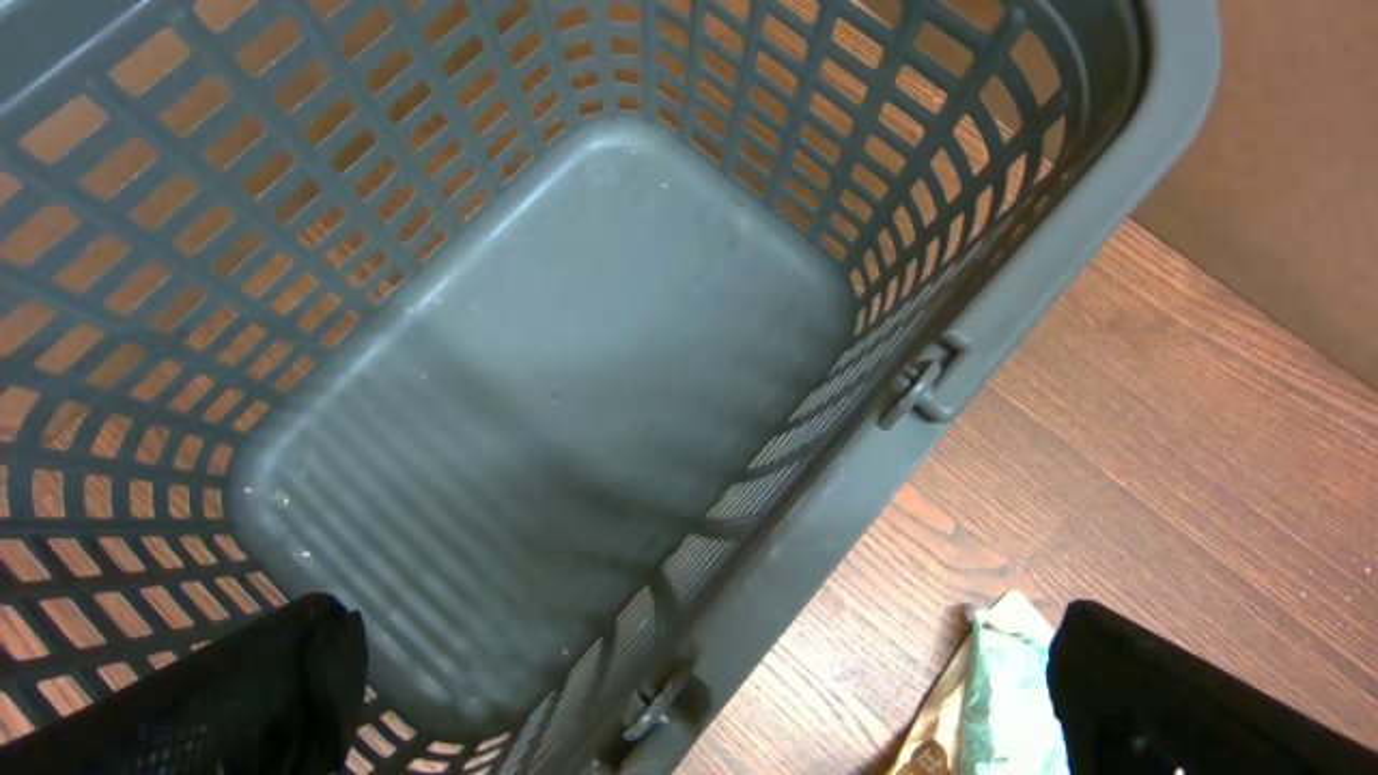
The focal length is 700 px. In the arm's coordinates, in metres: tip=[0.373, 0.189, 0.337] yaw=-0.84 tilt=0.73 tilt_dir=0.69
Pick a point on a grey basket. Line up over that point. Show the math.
Grey basket: at (563, 410)
Spot straight below the gripper: (680, 618)
Offset right in the image ≈ -0.070 m
Offset up in the image ≈ 0.109 m
Image right, in the arm's axes = (cos(yaw), sin(yaw)) = (cos(-0.84), sin(-0.84)) = (0.667, -0.745)
Image up, in the arm's axes = (-sin(yaw), cos(yaw)) = (0.745, 0.667)
Move = offset right × image right + offset up × image up = -0.070 × (0.667, -0.745) + 0.109 × (0.745, 0.667) = (0.035, 0.125) m
Target = tip + move = (0.373, 0.189) + (0.035, 0.125) = (0.408, 0.314) m
Length of the move = √(0.035² + 0.125²) = 0.130 m
Lined up before moving (within 0.02 m)? 0.130 ≥ 0.02, so no
